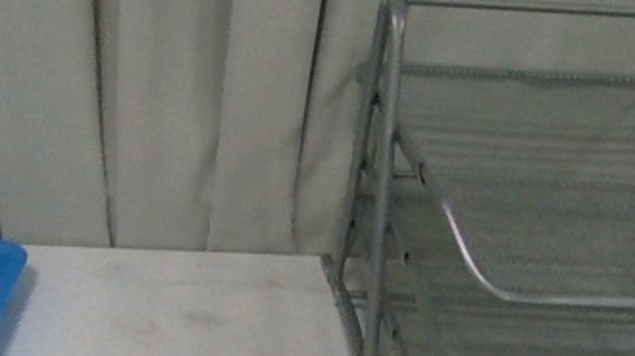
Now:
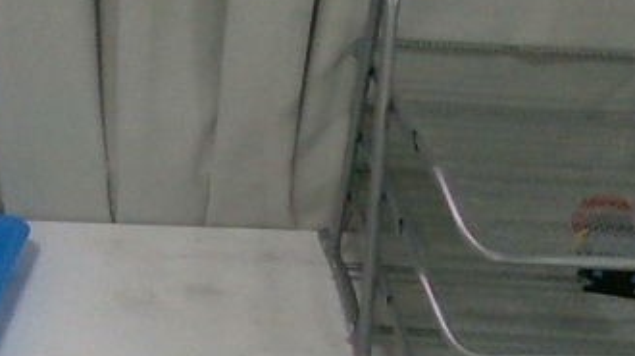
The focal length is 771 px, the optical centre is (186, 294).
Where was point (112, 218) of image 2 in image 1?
[111, 242]
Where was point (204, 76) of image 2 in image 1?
[206, 100]
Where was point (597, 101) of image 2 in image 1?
[604, 127]
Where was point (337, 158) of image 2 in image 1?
[340, 184]
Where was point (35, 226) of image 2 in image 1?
[33, 251]
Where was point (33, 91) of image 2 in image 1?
[32, 115]
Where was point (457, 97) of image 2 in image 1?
[462, 123]
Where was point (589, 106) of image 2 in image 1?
[596, 133]
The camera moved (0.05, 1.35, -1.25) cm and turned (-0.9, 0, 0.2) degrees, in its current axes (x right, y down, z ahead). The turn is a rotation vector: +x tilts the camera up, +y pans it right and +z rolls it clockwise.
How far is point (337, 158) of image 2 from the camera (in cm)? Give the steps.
In image 1: (340, 184)
Lens distortion: small
With the camera's turn undone = (340, 184) rotated by (0.9, 0, -0.2) degrees = (340, 171)
Parallax in y = 171 − 158 = 13 px
Pixels from centre = 171 − 294 = -123 px
Depth = (focal length × move down − pixels from centre × move ahead) ÷ parallax = (771 × 1.35 − (-123) × (-1.25)) ÷ 13 = (1040.85 − 153.75) ÷ 13 = 887.1 ÷ 13 = 68.2 cm
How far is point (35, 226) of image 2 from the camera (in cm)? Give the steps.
In image 1: (33, 251)
Lens distortion: small
With the camera's turn undone = (33, 251) rotated by (0.9, 0, -0.2) degrees = (33, 239)
Parallax in y = 239 − 226 = 13 px
Pixels from centre = 239 − 294 = -55 px
Depth = (focal length × move down − pixels from centre × move ahead) ÷ parallax = (771 × 1.35 − (-55) × (-1.25)) ÷ 13 = (1040.85 − 68.75) ÷ 13 = 972.1 ÷ 13 = 74.8 cm
